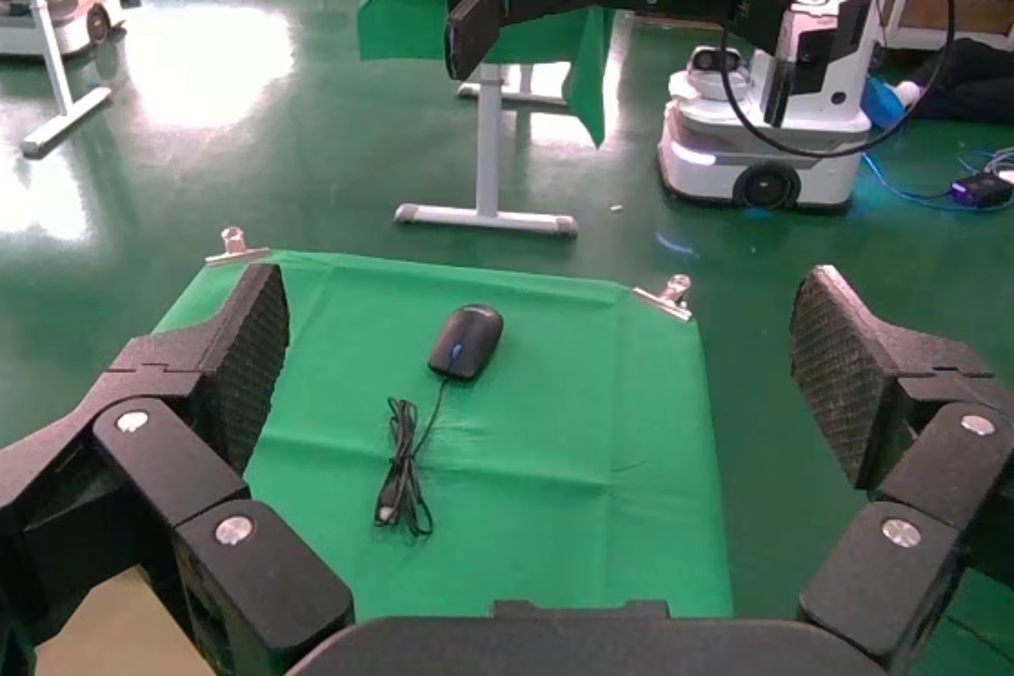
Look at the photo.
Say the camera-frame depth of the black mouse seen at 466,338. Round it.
Maybe 80 cm.
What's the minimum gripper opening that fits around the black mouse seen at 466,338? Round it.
Something like 6 cm.
